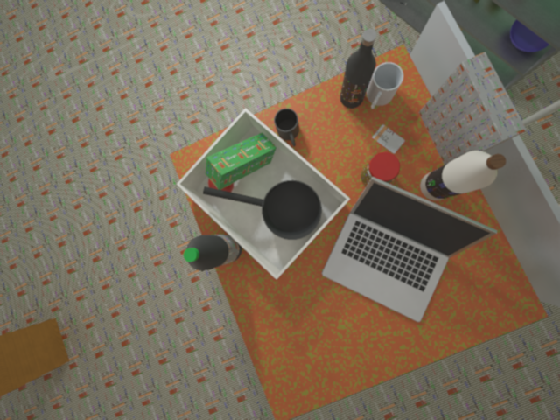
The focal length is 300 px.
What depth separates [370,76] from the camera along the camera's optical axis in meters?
0.788

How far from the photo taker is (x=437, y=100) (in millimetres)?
817

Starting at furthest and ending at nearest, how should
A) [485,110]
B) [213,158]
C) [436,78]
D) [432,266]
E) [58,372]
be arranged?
[58,372]
[436,78]
[432,266]
[213,158]
[485,110]

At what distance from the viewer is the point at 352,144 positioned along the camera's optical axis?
95.2cm

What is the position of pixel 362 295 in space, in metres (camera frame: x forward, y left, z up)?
(0.900, -0.249, -0.257)

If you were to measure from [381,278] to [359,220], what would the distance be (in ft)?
0.611

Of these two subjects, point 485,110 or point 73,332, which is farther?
point 73,332

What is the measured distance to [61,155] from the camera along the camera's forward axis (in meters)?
1.756

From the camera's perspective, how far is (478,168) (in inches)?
25.33

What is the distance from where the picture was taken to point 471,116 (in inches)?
27.99

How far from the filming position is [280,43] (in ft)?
5.486

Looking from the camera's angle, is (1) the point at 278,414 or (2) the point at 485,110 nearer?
(2) the point at 485,110

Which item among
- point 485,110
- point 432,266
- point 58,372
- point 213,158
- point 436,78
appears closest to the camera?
point 485,110

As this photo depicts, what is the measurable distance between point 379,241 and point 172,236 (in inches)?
45.50

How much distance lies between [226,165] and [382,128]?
50.8 cm

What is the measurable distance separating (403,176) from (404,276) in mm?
306

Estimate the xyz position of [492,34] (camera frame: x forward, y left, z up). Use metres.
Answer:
(1.354, -0.961, 0.794)

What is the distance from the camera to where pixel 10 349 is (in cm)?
138.9

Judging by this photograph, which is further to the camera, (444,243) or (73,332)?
(73,332)

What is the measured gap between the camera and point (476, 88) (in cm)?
65.9

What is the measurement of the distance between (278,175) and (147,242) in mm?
1045

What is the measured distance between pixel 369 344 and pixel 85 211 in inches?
65.02

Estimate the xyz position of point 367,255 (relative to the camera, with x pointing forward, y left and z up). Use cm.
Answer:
(90.6, -26.7, -13.7)
